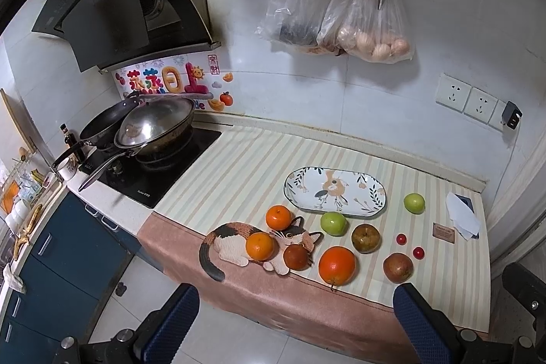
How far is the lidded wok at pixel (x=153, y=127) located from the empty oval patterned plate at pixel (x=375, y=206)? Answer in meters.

Roughly 0.701 m.

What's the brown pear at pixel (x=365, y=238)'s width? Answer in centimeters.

Roughly 6.7 cm.

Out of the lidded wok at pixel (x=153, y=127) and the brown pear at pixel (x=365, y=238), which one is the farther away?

The lidded wok.

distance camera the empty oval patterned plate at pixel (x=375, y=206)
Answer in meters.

Roughly 0.600 m.

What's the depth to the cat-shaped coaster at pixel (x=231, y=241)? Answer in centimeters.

Roughly 56.1 cm.

